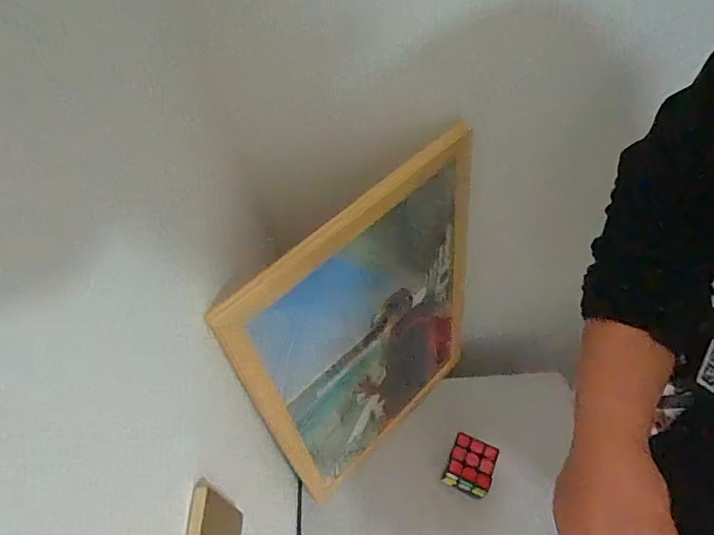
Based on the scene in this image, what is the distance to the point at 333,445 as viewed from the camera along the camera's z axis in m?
0.583

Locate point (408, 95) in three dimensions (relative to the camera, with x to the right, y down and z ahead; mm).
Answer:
(56, -189, 544)

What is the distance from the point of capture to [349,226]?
0.395 meters

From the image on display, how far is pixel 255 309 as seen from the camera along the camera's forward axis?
14.35 inches

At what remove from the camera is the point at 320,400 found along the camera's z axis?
50.8 cm

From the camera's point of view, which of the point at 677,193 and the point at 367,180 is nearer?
the point at 677,193

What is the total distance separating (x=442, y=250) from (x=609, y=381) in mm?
223

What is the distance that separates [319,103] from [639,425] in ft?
1.373

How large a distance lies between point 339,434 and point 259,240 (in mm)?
265

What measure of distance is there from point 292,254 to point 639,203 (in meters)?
0.279

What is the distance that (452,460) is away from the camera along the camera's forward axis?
62.3 centimetres

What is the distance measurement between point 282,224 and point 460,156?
0.277 m

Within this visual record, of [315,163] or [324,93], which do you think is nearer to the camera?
[324,93]

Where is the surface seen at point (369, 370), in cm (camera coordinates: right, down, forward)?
(1.4, 11.7, 55.9)

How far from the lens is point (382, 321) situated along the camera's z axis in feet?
1.750

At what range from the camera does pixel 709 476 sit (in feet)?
1.462

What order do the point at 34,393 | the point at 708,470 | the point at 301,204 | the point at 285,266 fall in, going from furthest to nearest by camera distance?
the point at 301,204, the point at 34,393, the point at 708,470, the point at 285,266

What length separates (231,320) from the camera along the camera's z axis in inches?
14.19

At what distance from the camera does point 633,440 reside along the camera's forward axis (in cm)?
36.4

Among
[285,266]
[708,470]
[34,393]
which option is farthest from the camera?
[34,393]

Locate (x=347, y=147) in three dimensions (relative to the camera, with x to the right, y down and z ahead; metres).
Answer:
(-0.012, -0.144, 0.594)

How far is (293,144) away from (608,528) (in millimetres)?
468

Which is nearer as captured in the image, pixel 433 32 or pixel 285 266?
pixel 285 266
